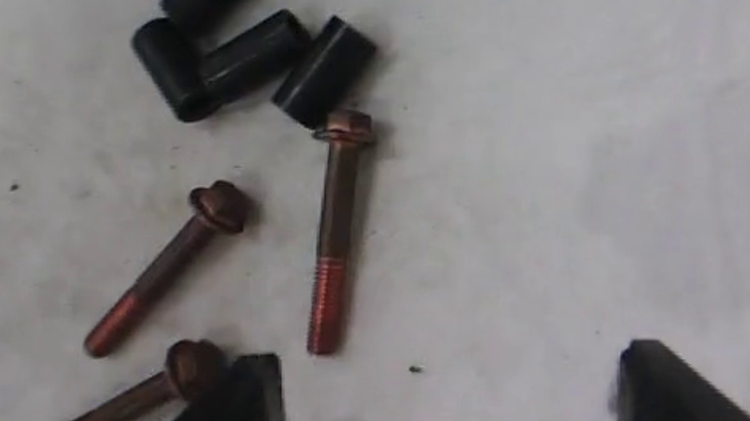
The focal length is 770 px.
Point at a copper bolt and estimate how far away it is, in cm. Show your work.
Location: (347, 132)
Edge pixels: (336, 351), (345, 110)
Size in pixels = sqrt((345 - 336)^2 + (351 - 110)^2) = 241 px
True size ≈ 7.5 cm
Distance = focal length * true size / size in pixels = 770 * 7.5 / 241 = 24.0 cm
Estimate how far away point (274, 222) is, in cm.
25.8
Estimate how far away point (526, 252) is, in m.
0.228
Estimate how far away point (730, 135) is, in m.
0.215
